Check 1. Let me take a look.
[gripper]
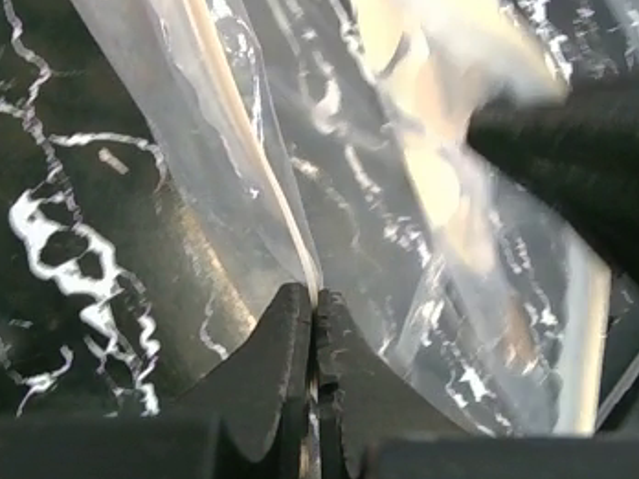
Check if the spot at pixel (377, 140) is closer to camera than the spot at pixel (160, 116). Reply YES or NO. NO.
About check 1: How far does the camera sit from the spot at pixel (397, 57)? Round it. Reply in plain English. The spot at pixel (397, 57) sits about 32 centimeters away.
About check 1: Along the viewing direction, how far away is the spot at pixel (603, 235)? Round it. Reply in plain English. 16 centimeters from the camera.
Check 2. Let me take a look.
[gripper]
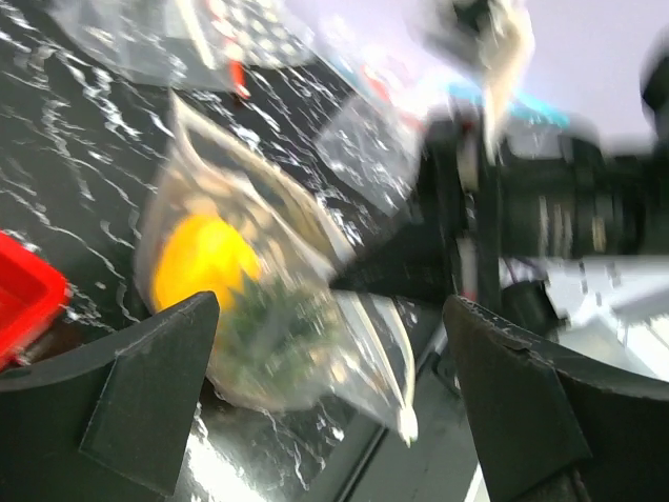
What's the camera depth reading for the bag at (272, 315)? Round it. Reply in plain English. Estimated at 28 centimeters.
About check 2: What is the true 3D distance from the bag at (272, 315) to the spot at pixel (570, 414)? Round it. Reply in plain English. approx 23 centimeters
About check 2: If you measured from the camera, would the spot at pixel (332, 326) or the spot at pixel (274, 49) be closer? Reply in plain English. Looks like the spot at pixel (332, 326).
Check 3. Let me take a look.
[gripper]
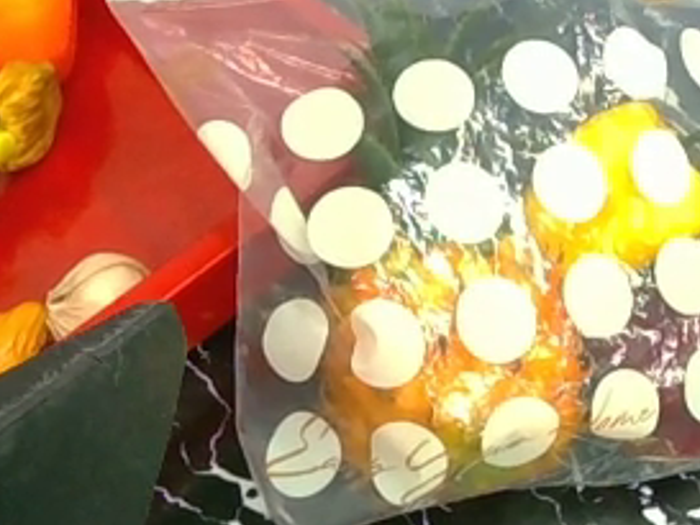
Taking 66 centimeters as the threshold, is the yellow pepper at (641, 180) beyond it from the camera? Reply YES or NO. NO.
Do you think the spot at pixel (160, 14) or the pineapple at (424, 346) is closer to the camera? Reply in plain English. Should be the pineapple at (424, 346).
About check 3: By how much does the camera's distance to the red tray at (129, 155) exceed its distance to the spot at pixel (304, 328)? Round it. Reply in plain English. 16 centimeters farther.
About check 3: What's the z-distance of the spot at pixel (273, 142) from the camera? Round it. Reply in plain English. Approximately 36 centimeters.
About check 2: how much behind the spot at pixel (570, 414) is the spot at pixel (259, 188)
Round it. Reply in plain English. The spot at pixel (259, 188) is 19 centimeters farther back.
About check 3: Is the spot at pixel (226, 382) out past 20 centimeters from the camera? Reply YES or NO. YES.
